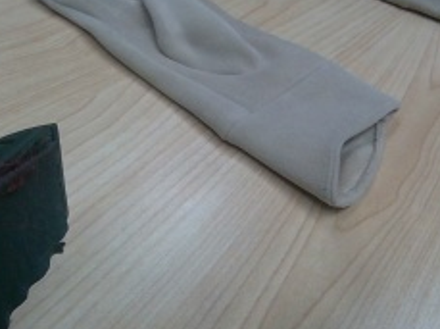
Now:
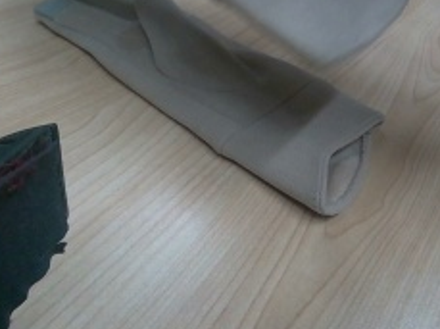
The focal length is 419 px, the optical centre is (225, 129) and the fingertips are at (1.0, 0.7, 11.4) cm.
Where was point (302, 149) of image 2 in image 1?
[312, 137]
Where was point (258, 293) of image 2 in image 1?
[263, 290]
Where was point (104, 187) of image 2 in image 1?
[102, 173]
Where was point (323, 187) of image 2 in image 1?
[335, 177]
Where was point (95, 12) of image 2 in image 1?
out of view
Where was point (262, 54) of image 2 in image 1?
[271, 36]
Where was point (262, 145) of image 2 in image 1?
[269, 131]
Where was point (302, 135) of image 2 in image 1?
[312, 122]
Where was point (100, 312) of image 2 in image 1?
[94, 307]
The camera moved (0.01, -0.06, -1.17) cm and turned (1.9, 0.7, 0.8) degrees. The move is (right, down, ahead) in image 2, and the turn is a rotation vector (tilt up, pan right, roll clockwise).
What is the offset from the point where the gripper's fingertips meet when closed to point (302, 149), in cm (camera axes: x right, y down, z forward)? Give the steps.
Match in image 1: (312, 137)
Lens distortion: small
Corrected for the turn = (312, 137) rotated by (-1.9, -0.7, -0.8) degrees = (307, 150)
Parallax in x = 307 - 302 = 5 px, too small to triangulate
Depth ≈ 19.7 cm
Right of the camera = (x - centre x) × depth / focal length = (302 - 225) × 19.7 / 419 = 3.6 cm
Down from the camera = (y - centre y) × depth / focal length = (149 - 129) × 19.7 / 419 = 0.9 cm
Offset = (right, down, depth) - fingertips = (3.6, 0.9, 19.7) - (1.0, 0.7, 11.4) = (2.6, 0.2, 8.3) cm
Is that point where the fingertips would close? no
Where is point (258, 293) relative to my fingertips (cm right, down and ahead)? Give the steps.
Match in image 1: (263, 290)
Lens distortion: small
Corrected for the turn = (263, 290) rotated by (-1.9, -0.7, -0.8) degrees = (261, 305)
Parallax in y = 305 - 293 = 12 px
Pixels from centre = 305 - 129 = 176 px
Depth = (focal length × move down - pixels from centre × move ahead) / parallax = (419 × (-0.06) - 176 × (-1.17)) / 12 = (-25.14 - (-205.92)) / 12 = 180.78 / 12 = 15.1 cm
Right of the camera = (x - centre x) × depth / focal length = (258 - 225) × 15.1 / 419 = 1.2 cm
Down from the camera = (y - centre y) × depth / focal length = (293 - 129) × 15.1 / 419 = 5.9 cm
Offset = (right, down, depth) - fingertips = (1.2, 5.9, 15.1) - (1.0, 0.7, 11.4) = (0.2, 5.2, 3.7) cm
Is that point where the fingertips would close? no
